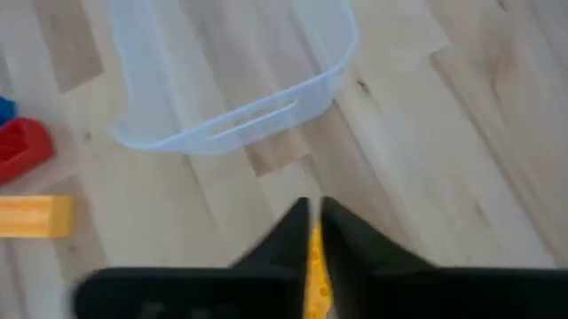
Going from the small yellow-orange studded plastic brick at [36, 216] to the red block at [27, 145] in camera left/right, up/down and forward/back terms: 20 mm to the left, 55 mm up and 14 mm forward.
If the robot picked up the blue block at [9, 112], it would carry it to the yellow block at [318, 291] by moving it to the right in the frame.
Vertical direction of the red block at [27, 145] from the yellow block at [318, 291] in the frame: up
